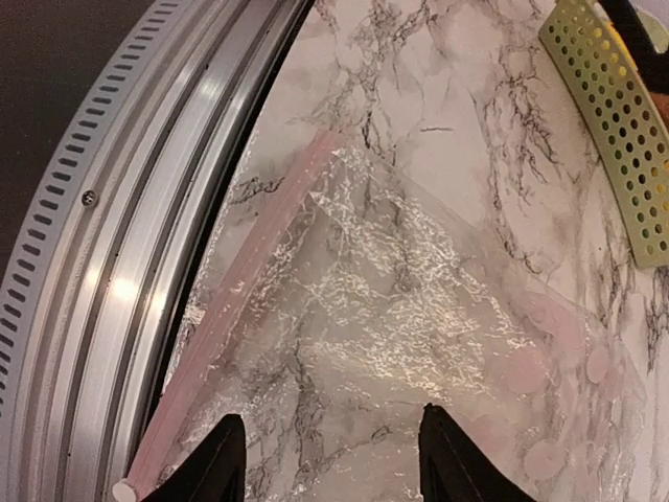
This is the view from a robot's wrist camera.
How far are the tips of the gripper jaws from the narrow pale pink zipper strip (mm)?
116 mm
